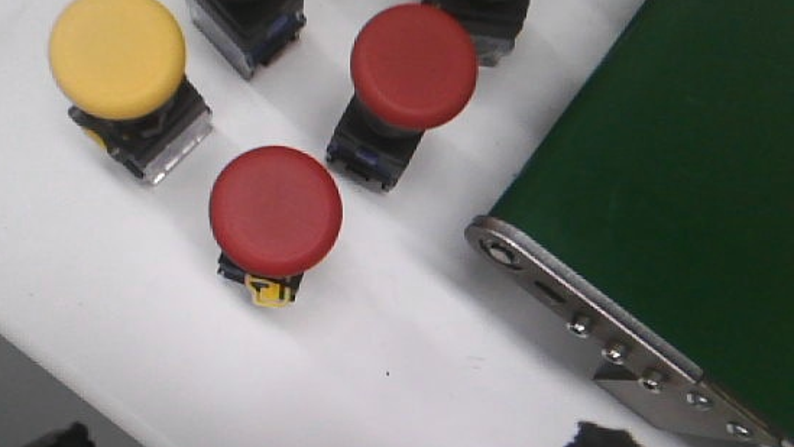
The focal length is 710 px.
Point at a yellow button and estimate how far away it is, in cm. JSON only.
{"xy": [117, 51], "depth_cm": 20.0}
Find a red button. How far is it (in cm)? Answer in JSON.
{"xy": [275, 200], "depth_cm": 20.3}
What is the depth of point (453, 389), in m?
0.277
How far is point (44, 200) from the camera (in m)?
0.268
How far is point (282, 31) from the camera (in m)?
0.261
